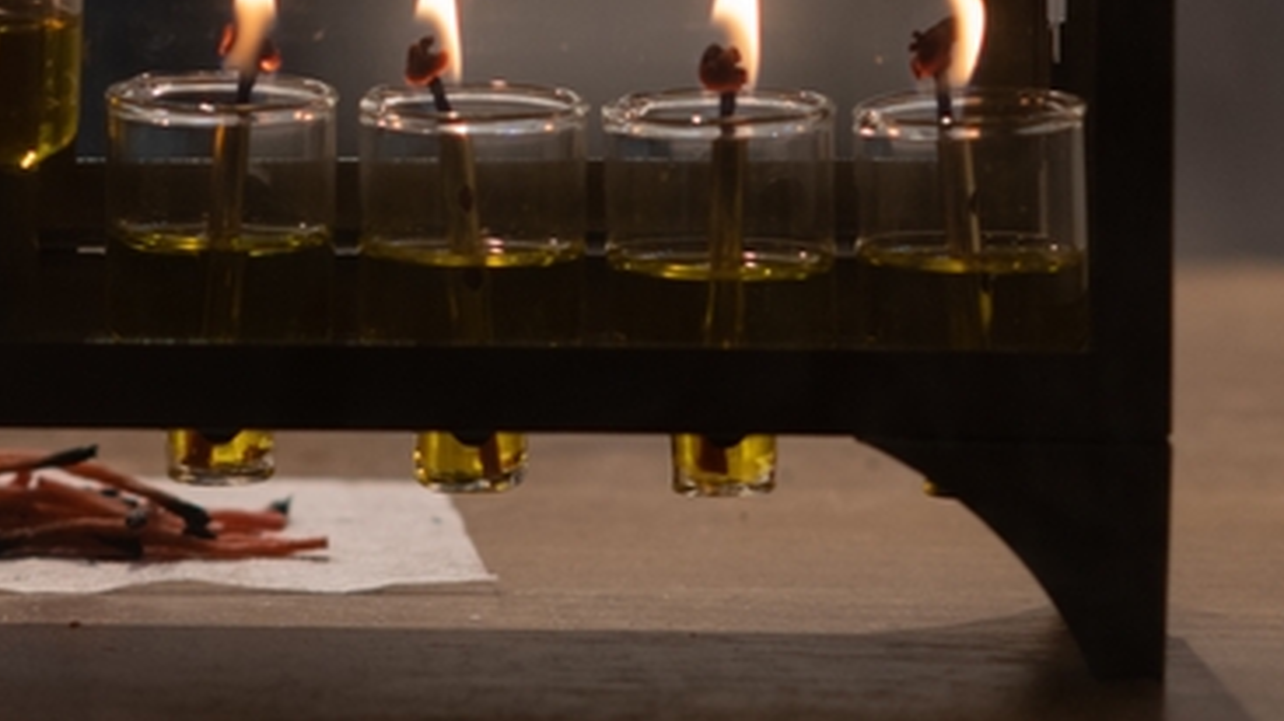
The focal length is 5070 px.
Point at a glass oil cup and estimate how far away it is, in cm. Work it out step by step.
Location: (474, 239)
Opposite edges: (470, 491), (477, 85)
Apparent span = √((477 - 470)² + (491 - 85)²) = 406 px
Physical span ≈ 6.0 cm
Distance from the camera = focal length · physical span / apparent span = 5070 · 6.0 / 406 = 74.9 cm
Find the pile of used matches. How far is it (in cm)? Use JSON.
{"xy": [12, 512], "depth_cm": 82.4}
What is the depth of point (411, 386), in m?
0.74
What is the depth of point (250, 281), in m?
0.74
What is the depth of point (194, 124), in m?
0.75
